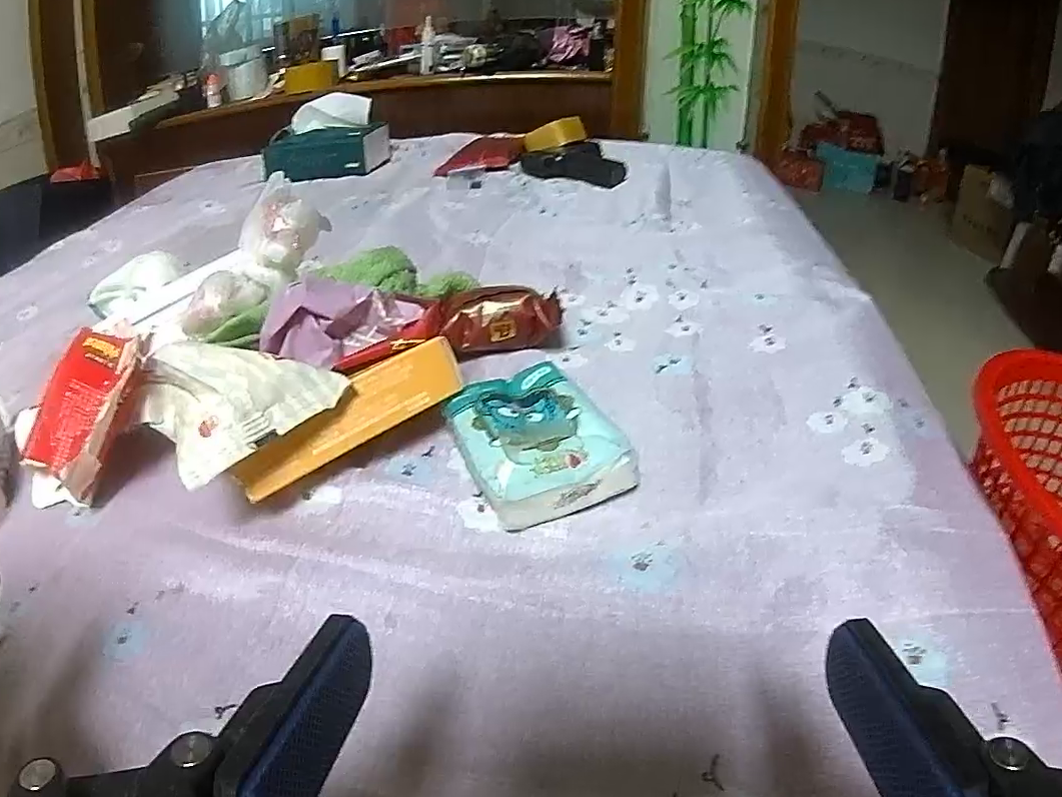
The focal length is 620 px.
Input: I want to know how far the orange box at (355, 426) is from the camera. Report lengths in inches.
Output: 8.8 inches
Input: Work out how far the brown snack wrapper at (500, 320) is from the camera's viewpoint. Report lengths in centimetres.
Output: 29.8 centimetres
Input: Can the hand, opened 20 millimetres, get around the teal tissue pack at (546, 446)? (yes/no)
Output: No
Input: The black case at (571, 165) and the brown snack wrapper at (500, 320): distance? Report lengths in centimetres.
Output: 38.5 centimetres
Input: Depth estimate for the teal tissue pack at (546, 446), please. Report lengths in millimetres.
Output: 223 millimetres
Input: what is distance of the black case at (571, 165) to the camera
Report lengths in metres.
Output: 0.600 metres
